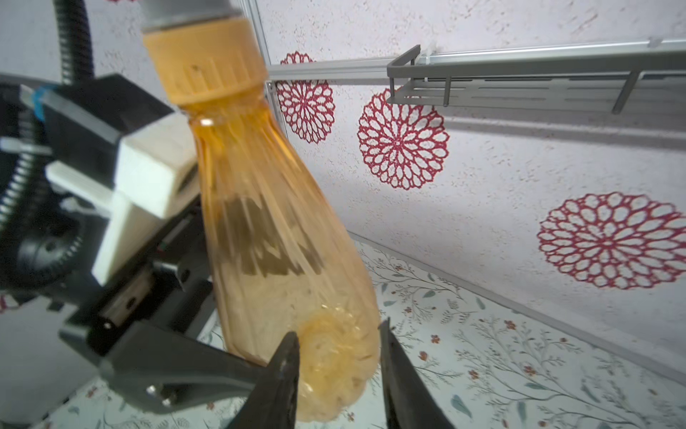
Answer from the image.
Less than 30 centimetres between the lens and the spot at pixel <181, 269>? yep
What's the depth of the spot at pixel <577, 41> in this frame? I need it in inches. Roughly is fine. around 12 inches
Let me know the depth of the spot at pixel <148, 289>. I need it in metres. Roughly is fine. around 0.13 metres
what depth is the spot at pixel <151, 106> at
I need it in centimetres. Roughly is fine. around 9 centimetres
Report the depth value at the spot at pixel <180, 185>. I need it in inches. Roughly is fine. around 4 inches
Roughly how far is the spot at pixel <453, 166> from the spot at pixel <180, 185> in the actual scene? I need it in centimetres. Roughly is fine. around 48 centimetres
